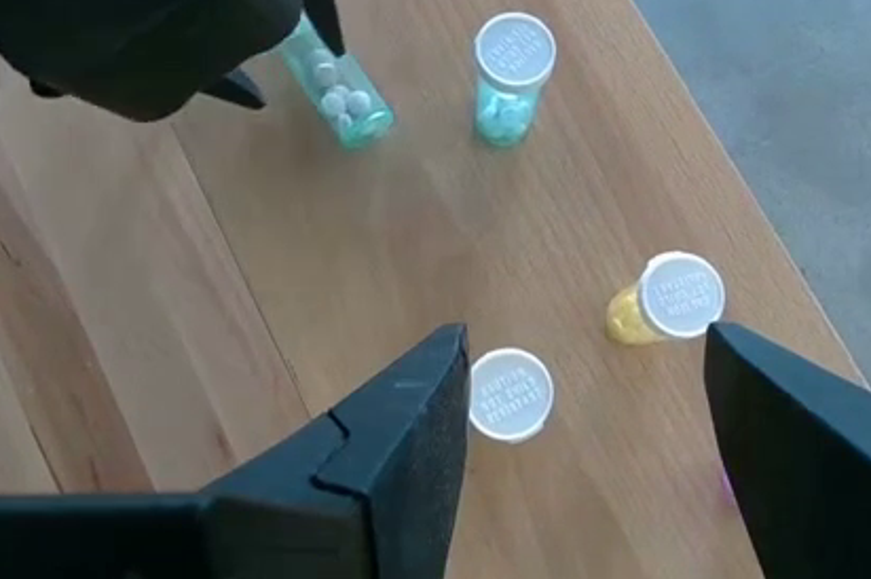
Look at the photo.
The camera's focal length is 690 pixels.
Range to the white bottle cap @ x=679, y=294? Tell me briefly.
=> Relative to the camera, the white bottle cap @ x=679, y=294 sits at a depth of 21.1 centimeters.
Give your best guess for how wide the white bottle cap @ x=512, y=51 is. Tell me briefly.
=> The span of the white bottle cap @ x=512, y=51 from edge to edge is 2.6 centimeters.
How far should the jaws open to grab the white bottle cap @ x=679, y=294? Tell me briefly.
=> From the image, the width of the white bottle cap @ x=679, y=294 is estimated at 2.6 centimeters.
